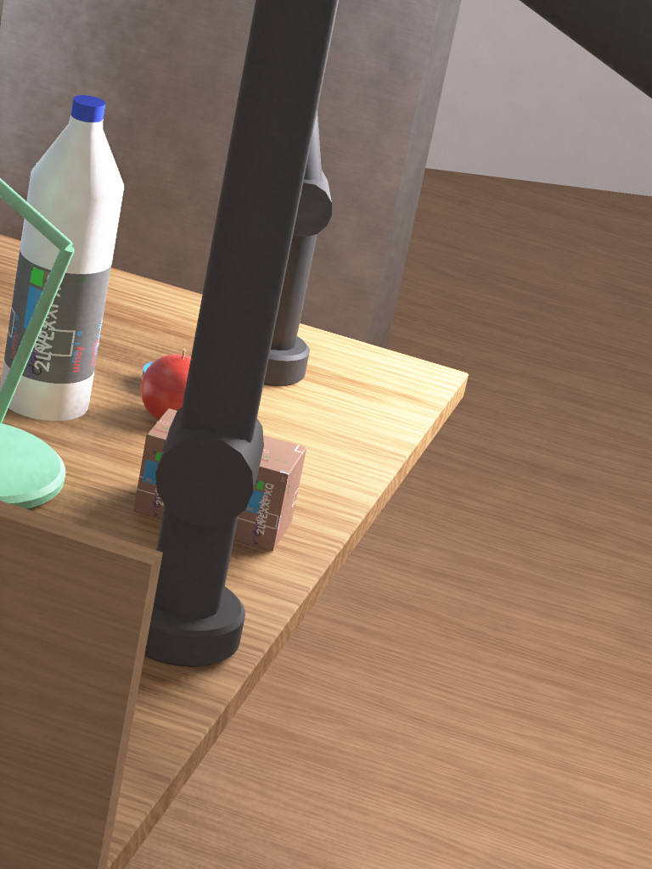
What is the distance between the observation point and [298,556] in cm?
230.8

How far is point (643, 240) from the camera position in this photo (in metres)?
5.063

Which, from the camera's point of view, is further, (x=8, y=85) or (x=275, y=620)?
(x=8, y=85)

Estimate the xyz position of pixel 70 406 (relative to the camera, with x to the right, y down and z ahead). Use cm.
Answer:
(-24.6, -2.7, 246.6)

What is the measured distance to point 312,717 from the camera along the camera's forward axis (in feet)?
10.573

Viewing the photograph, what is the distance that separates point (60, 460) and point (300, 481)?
0.238 metres

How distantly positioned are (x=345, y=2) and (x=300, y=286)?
1412mm

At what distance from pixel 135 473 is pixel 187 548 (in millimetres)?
337

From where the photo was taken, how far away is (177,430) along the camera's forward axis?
2048 millimetres

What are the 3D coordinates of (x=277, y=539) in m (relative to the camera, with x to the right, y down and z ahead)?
(-0.044, 0.095, 2.309)

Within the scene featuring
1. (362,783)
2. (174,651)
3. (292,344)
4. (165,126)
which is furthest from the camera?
(165,126)

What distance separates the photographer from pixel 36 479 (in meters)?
2.310

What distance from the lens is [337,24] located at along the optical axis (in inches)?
154.90

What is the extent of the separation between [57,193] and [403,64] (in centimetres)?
164.1

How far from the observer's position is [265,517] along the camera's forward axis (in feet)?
7.528

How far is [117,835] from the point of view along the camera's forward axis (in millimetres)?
1867

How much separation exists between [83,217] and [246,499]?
17.87 inches

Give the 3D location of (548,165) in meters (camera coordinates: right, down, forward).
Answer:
(0.458, -0.553, 5.254)

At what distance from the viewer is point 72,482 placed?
2.356m

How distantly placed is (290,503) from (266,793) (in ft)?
2.653

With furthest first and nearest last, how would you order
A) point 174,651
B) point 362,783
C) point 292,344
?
point 362,783 → point 292,344 → point 174,651

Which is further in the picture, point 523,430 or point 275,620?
point 523,430
